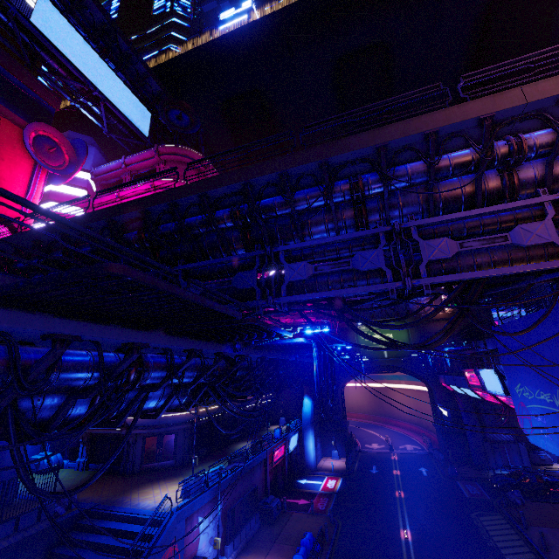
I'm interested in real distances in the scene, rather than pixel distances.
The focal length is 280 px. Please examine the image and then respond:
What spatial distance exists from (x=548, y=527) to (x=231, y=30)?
92358mm

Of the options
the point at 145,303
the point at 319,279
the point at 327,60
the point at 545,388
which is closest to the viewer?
the point at 145,303

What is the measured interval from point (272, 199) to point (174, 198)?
13.6 ft

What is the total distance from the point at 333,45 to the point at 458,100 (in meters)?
32.5

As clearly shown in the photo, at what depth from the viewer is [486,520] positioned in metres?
22.0

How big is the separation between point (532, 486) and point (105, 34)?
201 ft

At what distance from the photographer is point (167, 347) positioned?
22.2ft

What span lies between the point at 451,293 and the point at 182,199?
10883 millimetres

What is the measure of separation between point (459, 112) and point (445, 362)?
3096 centimetres

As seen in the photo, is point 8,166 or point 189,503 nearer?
point 189,503

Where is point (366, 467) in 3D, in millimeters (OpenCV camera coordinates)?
(10893, 23591, 35031)

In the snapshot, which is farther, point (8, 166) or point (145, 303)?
point (8, 166)

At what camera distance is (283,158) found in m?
10.5

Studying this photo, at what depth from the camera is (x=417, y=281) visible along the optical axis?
9430 mm

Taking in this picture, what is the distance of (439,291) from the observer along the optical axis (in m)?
9.61

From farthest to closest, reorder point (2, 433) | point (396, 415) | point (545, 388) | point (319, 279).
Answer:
1. point (396, 415)
2. point (545, 388)
3. point (319, 279)
4. point (2, 433)

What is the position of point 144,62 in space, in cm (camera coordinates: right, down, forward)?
(-1605, -2582, 3325)

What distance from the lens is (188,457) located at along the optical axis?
2456 cm

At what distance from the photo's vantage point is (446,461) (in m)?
35.2

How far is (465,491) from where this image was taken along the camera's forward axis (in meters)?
27.2

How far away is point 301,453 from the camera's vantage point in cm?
3691

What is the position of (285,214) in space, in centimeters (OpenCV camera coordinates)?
(23, -268, 1150)

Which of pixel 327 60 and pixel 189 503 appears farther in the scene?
pixel 327 60
